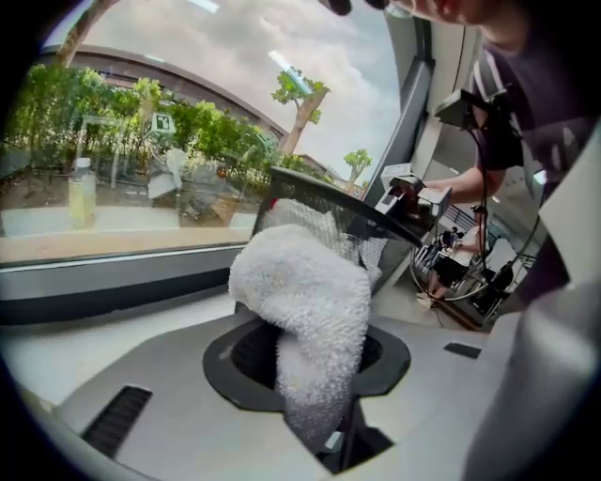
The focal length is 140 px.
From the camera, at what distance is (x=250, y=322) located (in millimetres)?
78

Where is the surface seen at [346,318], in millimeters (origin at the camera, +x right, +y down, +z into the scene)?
(22, 40, 65)

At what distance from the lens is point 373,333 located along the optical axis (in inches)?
2.68

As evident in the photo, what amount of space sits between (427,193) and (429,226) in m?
0.069

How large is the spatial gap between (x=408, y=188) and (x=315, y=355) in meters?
0.318

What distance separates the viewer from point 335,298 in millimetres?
70

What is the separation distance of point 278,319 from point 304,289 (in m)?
0.022

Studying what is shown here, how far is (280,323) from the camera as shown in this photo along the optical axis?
7.0cm

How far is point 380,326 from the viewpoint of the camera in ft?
0.242

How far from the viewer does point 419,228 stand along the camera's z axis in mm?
246

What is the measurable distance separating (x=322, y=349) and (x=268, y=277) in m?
0.047

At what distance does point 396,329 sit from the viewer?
0.224ft

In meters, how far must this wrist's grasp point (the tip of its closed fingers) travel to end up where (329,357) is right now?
0.052

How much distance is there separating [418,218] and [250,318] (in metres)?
0.329

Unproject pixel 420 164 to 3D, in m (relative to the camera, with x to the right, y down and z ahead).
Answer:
(1.591, -1.018, 1.463)

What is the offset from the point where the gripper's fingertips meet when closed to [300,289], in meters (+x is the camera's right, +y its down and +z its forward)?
(-0.009, -0.027, -0.039)

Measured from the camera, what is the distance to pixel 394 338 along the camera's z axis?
0.061 meters

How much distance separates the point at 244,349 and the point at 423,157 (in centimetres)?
247.2

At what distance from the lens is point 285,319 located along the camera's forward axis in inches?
2.69

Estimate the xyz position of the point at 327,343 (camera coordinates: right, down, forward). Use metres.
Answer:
(0.012, 0.051, 0.060)
